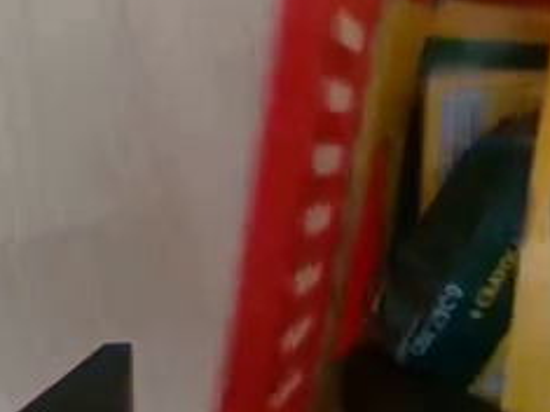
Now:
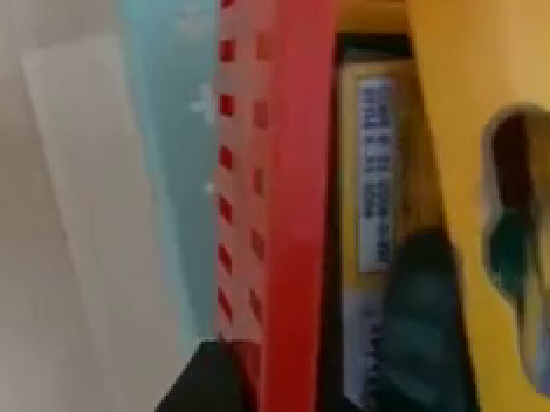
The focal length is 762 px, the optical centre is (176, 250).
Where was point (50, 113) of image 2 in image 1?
out of view
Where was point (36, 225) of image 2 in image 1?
out of view
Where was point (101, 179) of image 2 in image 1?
out of view
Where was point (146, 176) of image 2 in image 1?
out of view
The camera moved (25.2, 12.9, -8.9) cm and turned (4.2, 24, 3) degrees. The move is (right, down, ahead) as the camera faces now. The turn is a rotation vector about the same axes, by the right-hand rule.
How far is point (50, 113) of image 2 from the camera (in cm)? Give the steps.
Same point in image 1: out of view, so can't triangulate
Estimated depth ≈ 27.4 cm
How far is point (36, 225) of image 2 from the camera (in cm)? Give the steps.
Same point in image 1: out of view, so can't triangulate
Estimated depth ≈ 27.7 cm
